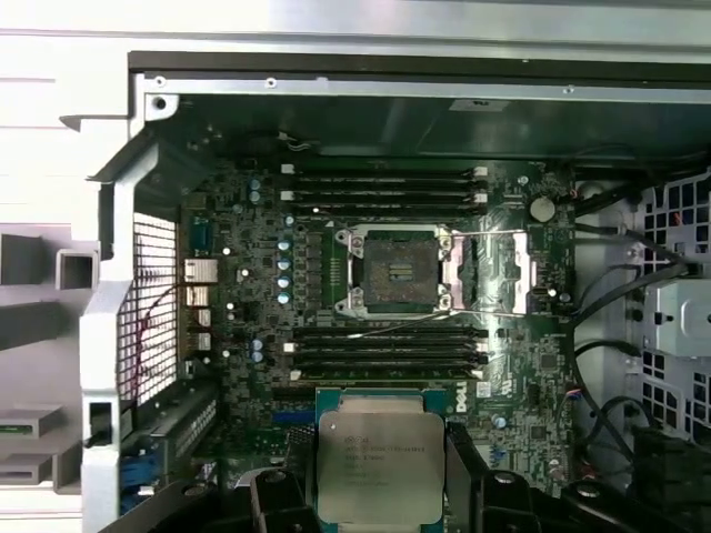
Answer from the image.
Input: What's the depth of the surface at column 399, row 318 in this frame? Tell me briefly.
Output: 35.0 cm from the camera.
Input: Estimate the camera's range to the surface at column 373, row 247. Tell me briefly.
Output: Roughly 34.7 cm from the viewpoint.
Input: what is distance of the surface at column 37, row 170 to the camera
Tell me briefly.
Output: Maybe 36.0 cm.
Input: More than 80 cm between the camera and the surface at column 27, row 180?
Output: Nope.
